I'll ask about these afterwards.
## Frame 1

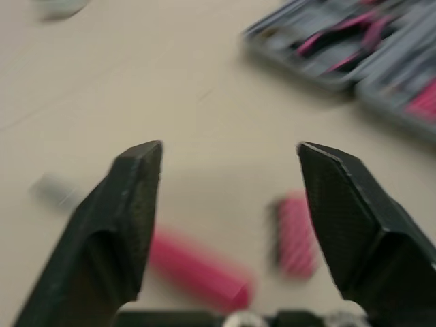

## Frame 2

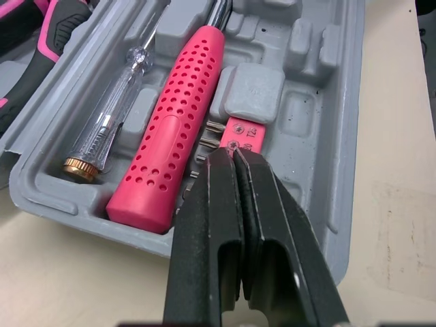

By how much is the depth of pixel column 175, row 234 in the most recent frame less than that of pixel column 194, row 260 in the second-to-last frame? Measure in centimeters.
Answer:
8.4
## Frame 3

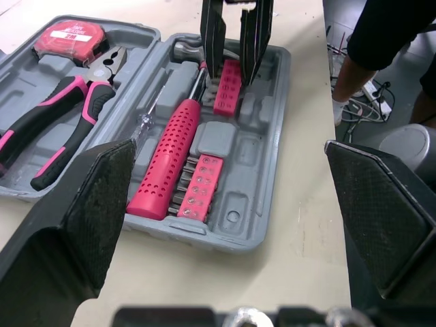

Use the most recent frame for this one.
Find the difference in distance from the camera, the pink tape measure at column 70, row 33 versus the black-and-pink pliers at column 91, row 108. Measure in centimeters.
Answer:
5.1
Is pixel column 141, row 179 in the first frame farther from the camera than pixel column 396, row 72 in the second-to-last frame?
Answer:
No
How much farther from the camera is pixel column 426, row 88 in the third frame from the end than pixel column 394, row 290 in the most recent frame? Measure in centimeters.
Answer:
14.8
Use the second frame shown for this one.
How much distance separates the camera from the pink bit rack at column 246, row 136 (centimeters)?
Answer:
10.9
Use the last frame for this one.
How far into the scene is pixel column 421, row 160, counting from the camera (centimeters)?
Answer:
32.9
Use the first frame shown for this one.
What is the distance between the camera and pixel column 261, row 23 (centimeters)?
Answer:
28.1
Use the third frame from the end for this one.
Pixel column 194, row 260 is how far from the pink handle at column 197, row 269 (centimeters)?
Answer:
0.6
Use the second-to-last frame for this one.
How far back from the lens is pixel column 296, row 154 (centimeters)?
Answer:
11.7
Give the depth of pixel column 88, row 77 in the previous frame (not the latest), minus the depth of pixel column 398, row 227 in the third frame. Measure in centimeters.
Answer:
5.5
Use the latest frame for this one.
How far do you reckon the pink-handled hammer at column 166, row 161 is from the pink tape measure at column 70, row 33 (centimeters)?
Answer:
18.7
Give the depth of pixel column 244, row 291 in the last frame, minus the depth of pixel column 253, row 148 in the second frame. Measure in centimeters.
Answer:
3.7
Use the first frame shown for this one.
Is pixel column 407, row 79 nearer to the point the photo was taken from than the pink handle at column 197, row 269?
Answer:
No
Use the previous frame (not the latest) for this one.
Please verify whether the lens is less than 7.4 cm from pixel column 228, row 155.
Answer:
No
